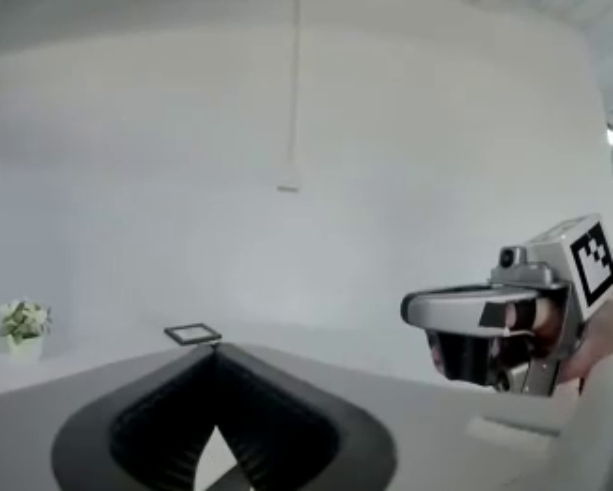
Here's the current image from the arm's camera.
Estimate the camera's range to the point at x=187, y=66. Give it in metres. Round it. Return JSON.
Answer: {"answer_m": 1.09}
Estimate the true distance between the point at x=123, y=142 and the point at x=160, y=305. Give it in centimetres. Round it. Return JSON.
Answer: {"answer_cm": 79}
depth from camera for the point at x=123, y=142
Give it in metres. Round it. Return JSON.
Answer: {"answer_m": 1.06}
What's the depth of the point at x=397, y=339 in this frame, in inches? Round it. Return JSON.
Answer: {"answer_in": 49}
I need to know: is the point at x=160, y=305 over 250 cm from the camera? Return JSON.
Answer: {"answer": false}
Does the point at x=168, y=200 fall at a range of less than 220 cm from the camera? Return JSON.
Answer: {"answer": true}
